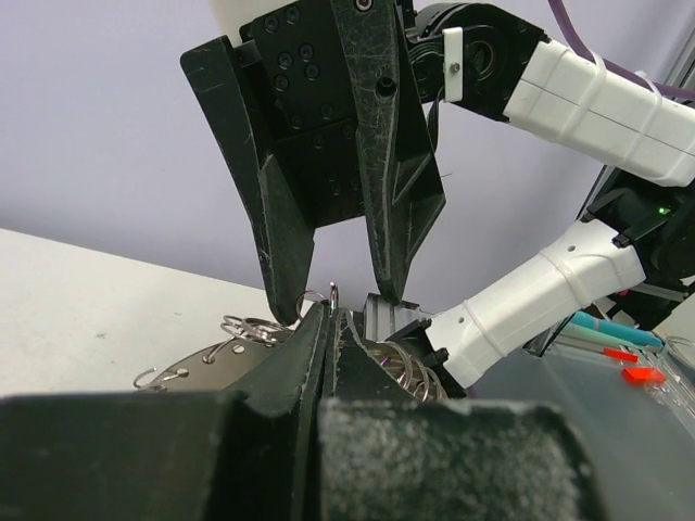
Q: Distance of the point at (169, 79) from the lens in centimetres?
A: About 60.6 cm.
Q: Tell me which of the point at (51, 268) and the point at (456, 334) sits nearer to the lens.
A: The point at (456, 334).
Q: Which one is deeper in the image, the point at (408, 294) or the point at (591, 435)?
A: The point at (408, 294).
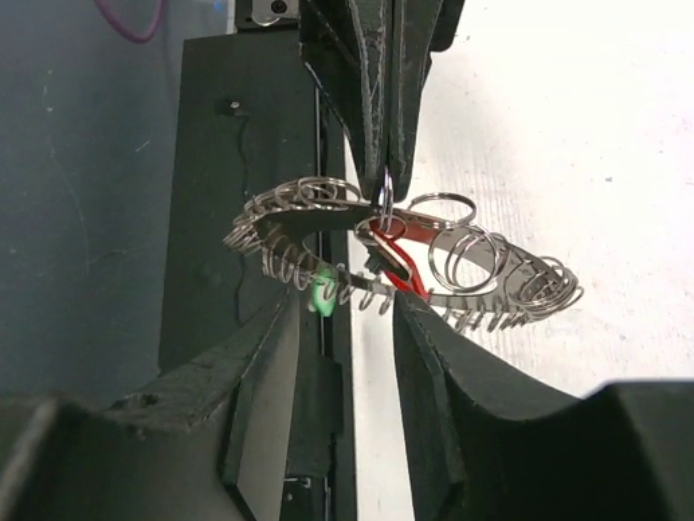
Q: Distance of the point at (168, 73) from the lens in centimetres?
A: About 51.6 cm.
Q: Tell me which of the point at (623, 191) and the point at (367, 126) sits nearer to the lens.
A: The point at (367, 126).
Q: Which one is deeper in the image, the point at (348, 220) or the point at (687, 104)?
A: The point at (687, 104).
